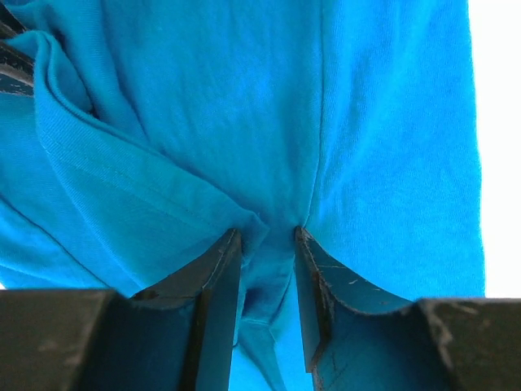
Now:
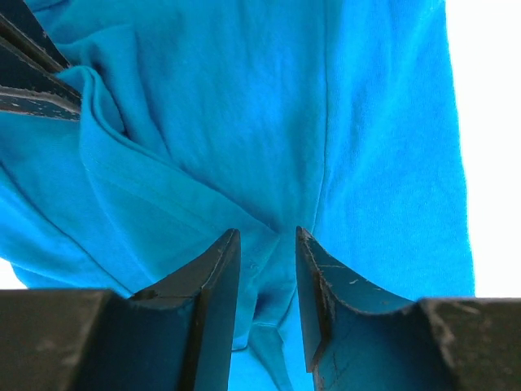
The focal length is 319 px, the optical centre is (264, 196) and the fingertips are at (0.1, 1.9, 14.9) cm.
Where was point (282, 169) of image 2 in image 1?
[272, 154]
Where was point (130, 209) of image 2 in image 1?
[101, 197]
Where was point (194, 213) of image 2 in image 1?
[176, 201]
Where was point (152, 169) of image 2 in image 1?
[123, 152]
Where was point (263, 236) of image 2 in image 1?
[252, 228]
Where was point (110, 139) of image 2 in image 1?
[70, 117]
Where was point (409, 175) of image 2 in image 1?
[416, 161]
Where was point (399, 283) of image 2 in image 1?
[401, 281]
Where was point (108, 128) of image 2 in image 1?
[67, 103]
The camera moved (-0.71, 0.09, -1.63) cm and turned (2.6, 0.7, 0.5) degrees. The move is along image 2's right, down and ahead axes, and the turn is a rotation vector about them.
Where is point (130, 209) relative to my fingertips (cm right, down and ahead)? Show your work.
Match in image 1: (101, 197)
Lens distortion: small
With the camera's turn undone = (101, 197) rotated by (-2.6, -0.7, -0.5) degrees = (96, 213)
Parallax in x = 96 - 130 = -34 px
Pixels from centre = 96 - 264 = -168 px
Depth = (focal length * move right - pixels from centre * move ahead) / parallax = (319 * (-0.71) - (-168) * (-1.63)) / (-34) = (-226.49 - 273.84) / (-34) = -500.33 / (-34) = 14.7 cm
Right of the camera = (x - centre x) * depth / focal length = (130 - 264) * 14.7 / 319 = -6.2 cm
Down from the camera = (y - centre y) * depth / focal length = (209 - 196) * 14.7 / 319 = 0.6 cm
Offset = (right, down, depth) - fingertips = (-6.2, 0.6, 14.7) - (0.1, 1.9, 14.9) = (-6.3, -1.3, -0.2) cm
Would the fingertips close on that exact spot? no
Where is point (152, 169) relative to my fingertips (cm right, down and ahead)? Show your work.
Match in image 1: (123, 152)
Lens distortion: small
With the camera's turn undone = (123, 152) rotated by (-2.6, -0.7, -0.5) degrees = (119, 168)
Parallax in x = 119 - 152 = -33 px
Pixels from centre = 119 - 264 = -145 px
Depth = (focal length * move right - pixels from centre * move ahead) / parallax = (319 * (-0.71) - (-145) * (-1.63)) / (-33) = (-226.49 - 236.35) / (-33) = -462.84 / (-33) = 14.0 cm
Right of the camera = (x - centre x) * depth / focal length = (152 - 264) * 14.0 / 319 = -4.9 cm
Down from the camera = (y - centre y) * depth / focal length = (169 - 196) * 14.0 / 319 = -1.2 cm
Offset = (right, down, depth) - fingertips = (-4.9, -1.2, 14.0) - (0.1, 1.9, 14.9) = (-5.0, -3.1, -0.9) cm
Would the fingertips close on that exact spot? no
